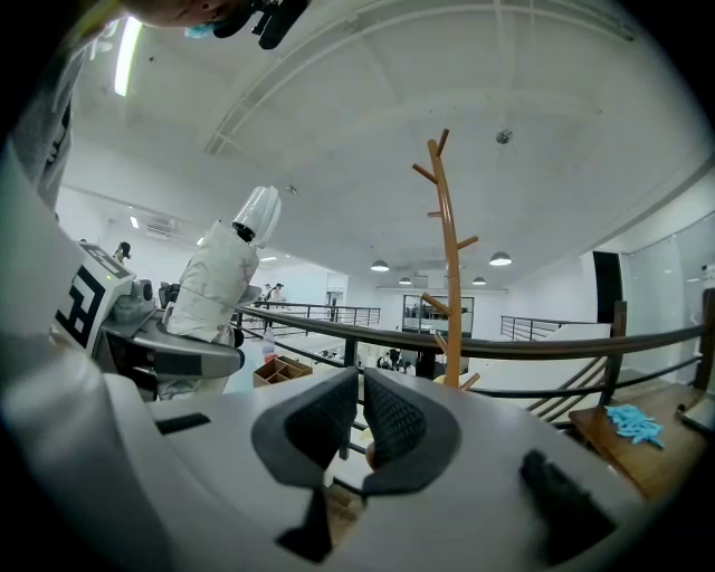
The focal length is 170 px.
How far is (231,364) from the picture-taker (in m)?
0.128

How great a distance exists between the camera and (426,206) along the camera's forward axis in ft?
10.885

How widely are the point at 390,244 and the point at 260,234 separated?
5104 mm

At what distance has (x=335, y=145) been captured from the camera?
7.287 ft

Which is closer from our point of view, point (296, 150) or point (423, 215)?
point (296, 150)

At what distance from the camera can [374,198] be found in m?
3.314

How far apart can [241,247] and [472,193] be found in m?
3.782

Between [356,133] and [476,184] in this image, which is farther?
[476,184]

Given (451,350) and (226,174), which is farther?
(226,174)

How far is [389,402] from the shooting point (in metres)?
0.076

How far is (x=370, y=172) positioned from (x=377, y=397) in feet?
10.995

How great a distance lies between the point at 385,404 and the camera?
7.8 centimetres

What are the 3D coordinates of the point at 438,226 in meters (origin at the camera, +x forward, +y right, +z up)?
(3.881, 1.952, 1.468)

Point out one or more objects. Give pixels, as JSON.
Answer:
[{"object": "black railing", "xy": [525, 345]}]

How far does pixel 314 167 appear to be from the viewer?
2617mm

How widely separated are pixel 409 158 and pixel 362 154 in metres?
0.770

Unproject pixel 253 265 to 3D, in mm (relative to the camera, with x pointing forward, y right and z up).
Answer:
(167, -119, 21)

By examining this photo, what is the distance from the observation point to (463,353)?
0.649 m
